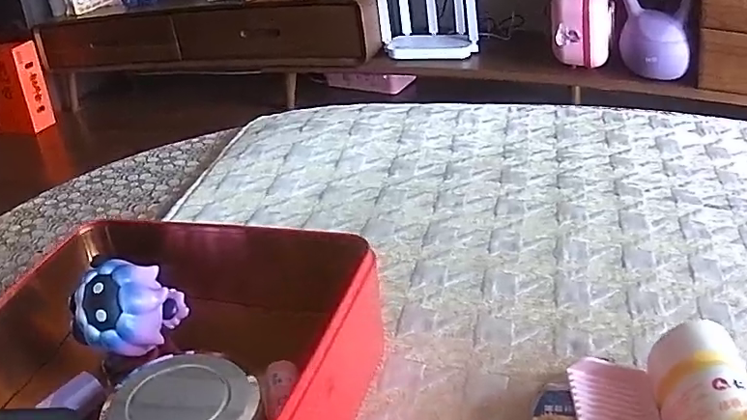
[request] Is it wrong to say that the blue figurine sits right of the pink comb from the camera's point of view?
[reply] yes
[request] Suppose the picture is reflected across a vertical line. Would the blue figurine then sit to the right or left of the pink comb?
[reply] right
[request] If the image were flipped top to bottom before planning, on which side, left or right, would the round silver-lidded tin at pixel (178, 411) appear?
[reply] left
[request] Which of the pink comb or the blue figurine survives longer if the picture is cropped upward from its bottom?
[reply] the blue figurine
